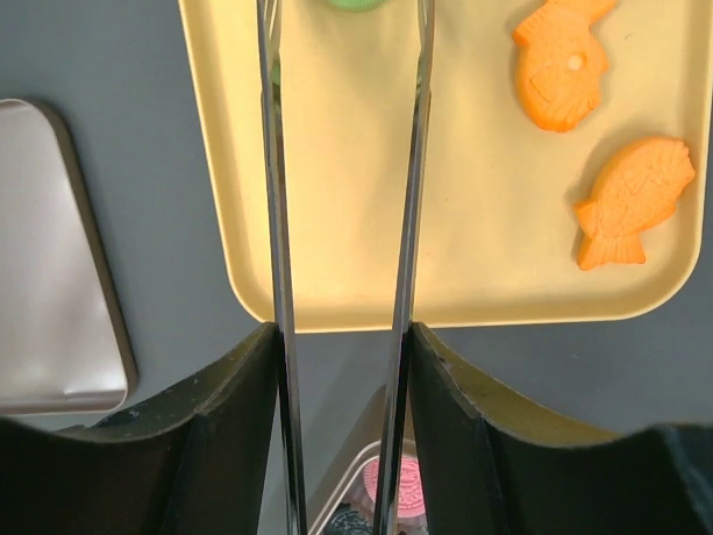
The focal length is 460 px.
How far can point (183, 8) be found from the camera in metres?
0.207

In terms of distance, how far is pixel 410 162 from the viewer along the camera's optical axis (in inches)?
8.61

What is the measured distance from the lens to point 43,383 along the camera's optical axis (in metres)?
0.294

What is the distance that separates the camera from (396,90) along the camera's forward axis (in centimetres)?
21.1

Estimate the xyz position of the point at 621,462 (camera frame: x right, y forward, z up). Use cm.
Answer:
(2.2, 3.8, -1.7)

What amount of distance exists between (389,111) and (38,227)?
8.36 inches

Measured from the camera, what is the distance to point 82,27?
22.9 centimetres

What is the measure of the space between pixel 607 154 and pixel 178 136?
0.684 feet

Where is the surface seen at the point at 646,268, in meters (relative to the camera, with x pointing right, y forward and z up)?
(0.136, 0.212, 0.000)

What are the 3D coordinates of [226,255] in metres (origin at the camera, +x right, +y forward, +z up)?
(-0.068, 0.236, 0.006)

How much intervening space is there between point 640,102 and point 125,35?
24.5 centimetres

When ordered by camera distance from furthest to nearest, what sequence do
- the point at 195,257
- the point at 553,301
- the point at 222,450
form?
1. the point at 195,257
2. the point at 553,301
3. the point at 222,450

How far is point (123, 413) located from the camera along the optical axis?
78mm

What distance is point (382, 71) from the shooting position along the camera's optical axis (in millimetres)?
210

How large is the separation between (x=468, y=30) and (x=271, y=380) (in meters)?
0.171

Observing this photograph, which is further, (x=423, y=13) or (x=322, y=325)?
(x=322, y=325)

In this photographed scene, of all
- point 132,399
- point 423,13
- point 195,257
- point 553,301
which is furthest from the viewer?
point 132,399

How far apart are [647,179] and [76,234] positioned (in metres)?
0.292

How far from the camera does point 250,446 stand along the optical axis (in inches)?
3.91

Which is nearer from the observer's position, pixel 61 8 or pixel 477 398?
pixel 477 398

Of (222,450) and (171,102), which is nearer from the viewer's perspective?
(222,450)

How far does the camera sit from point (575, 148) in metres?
0.205

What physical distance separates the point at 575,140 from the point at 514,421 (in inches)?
6.74
